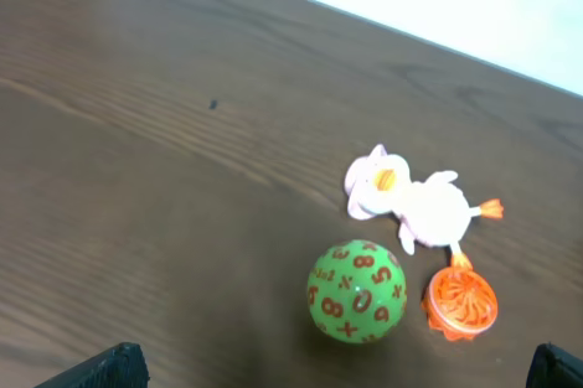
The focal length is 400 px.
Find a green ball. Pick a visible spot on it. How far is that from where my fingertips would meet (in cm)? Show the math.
Where the fingertips would meet: at (326, 366), depth ~ 9.5 cm
Green ball: at (356, 279), depth ~ 23.8 cm
Forward = object depth - fingertip depth = 23.8 - 9.5 = 14.3 cm
Right of the fingertips ~ 1.6 cm
Down from the fingertips ~ -0.1 cm
Distance = sqrt(forward**2 + right**2 + down**2) = sqrt(14.3**2 + 1.6**2 + (-0.1)**2) = 14.4 cm
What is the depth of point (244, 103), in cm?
40.8
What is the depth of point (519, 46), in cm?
54.0
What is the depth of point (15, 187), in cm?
30.1
